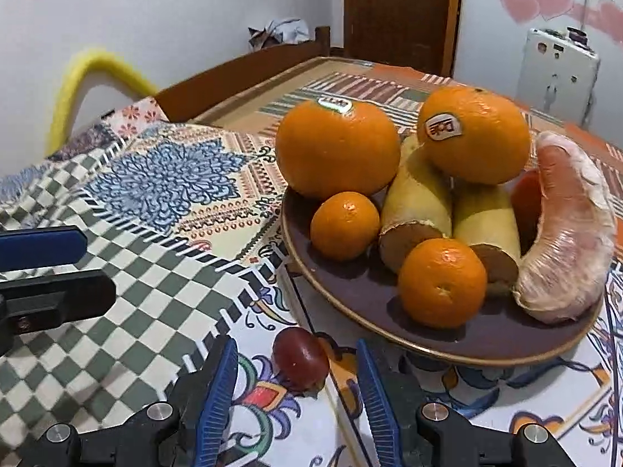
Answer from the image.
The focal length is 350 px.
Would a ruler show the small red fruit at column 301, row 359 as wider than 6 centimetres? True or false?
False.
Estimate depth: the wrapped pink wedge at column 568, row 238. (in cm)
13.0 centimetres.
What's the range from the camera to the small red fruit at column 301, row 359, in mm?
135 millimetres.
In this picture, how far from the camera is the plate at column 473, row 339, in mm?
130 millimetres.
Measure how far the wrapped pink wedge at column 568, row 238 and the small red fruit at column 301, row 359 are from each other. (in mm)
140 millimetres.
